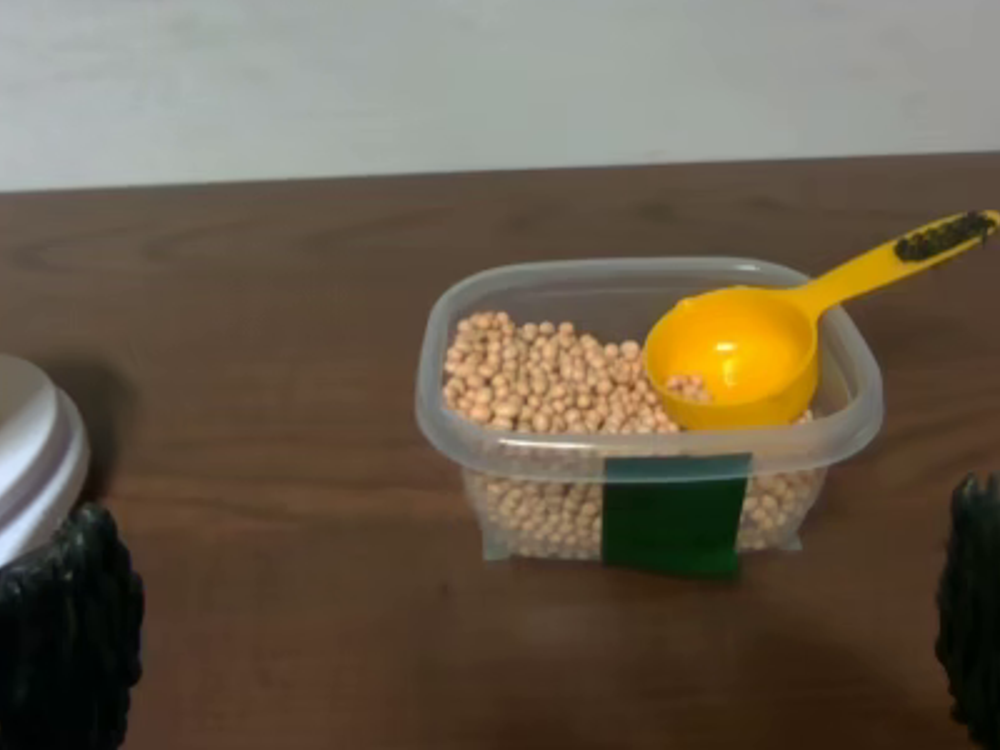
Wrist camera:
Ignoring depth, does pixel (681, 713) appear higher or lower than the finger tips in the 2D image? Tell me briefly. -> In the 2D image, pixel (681, 713) appears lower than the finger tips.
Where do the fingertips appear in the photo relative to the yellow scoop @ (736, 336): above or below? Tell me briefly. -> In the photo, the fingertips are below the yellow scoop @ (736, 336).
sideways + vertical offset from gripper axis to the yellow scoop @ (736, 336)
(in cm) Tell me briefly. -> Move the gripper 8.4 centimetres right and 7.7 centimetres down.
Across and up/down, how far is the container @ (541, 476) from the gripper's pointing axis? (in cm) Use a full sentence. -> It's 0.6 centimetres right and 8.3 centimetres down in the gripper's frame.
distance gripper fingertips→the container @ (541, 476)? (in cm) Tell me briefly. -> Distance is 15.7 centimetres.
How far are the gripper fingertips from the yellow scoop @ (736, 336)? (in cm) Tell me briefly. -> I estimate 24.3 centimetres.
